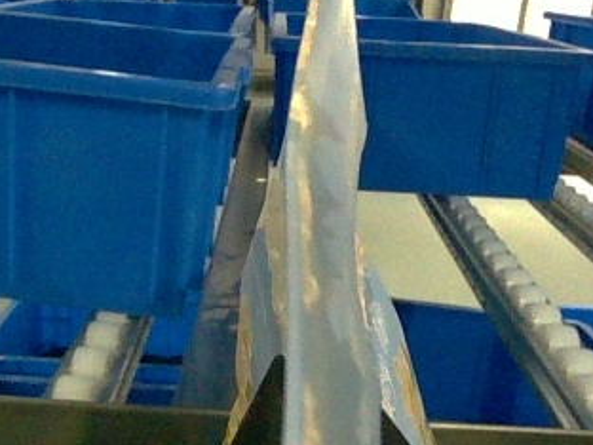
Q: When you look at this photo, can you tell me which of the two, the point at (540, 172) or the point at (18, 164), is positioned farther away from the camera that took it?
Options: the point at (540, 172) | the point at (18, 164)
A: the point at (540, 172)
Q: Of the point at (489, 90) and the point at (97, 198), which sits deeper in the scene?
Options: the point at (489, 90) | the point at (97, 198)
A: the point at (489, 90)
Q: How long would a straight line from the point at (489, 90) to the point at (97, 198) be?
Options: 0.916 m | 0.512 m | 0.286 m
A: 0.512 m
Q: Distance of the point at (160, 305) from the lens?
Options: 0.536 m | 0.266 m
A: 0.536 m
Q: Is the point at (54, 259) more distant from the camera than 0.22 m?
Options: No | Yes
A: Yes
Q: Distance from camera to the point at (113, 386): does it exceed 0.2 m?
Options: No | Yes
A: Yes
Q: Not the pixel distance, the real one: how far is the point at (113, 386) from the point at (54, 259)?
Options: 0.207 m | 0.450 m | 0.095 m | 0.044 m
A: 0.095 m
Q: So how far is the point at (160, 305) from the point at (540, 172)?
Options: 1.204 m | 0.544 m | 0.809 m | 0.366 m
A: 0.544 m
